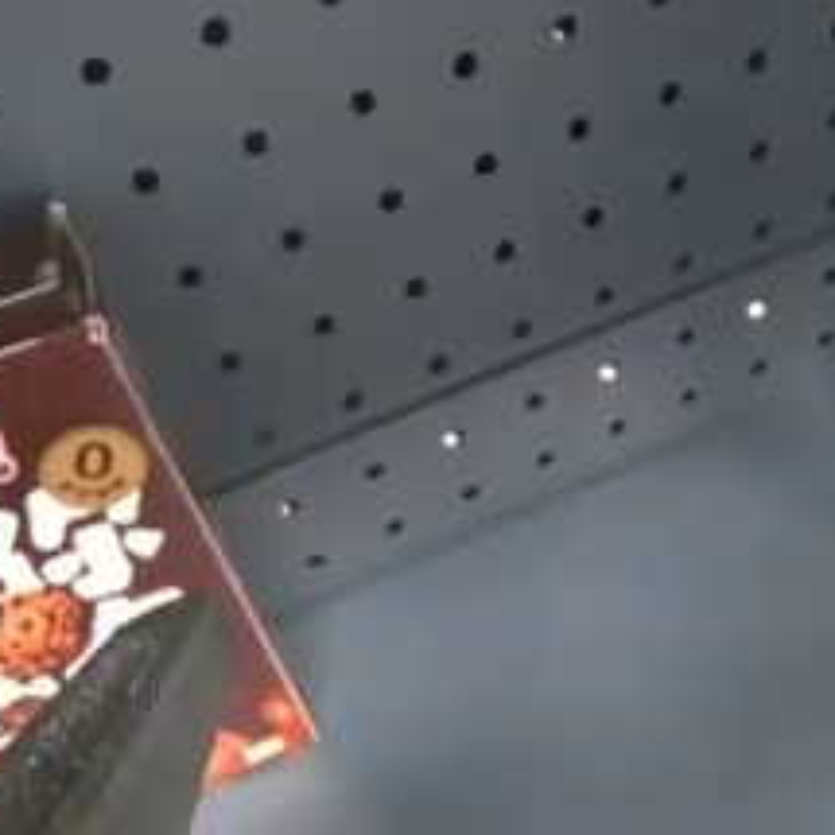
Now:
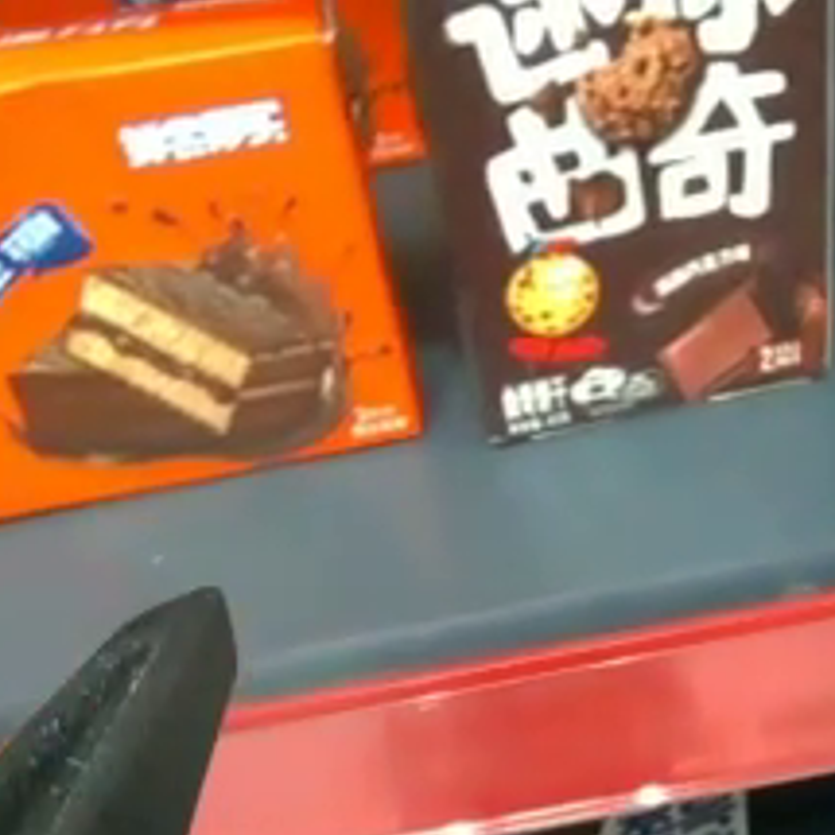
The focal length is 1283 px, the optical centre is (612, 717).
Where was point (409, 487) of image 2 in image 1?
out of view
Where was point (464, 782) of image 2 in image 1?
out of view
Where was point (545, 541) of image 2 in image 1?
out of view
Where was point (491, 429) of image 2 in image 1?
out of view
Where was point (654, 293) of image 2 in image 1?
out of view
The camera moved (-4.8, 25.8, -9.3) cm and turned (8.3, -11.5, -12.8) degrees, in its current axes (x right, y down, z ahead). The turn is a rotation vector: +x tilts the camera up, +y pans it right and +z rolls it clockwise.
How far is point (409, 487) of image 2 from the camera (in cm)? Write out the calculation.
In image 1: out of view, so can't triangulate
Depth by eye ≈ 31.2 cm
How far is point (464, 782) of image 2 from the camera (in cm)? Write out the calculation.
In image 1: out of view, so can't triangulate
Depth by eye ≈ 28.0 cm
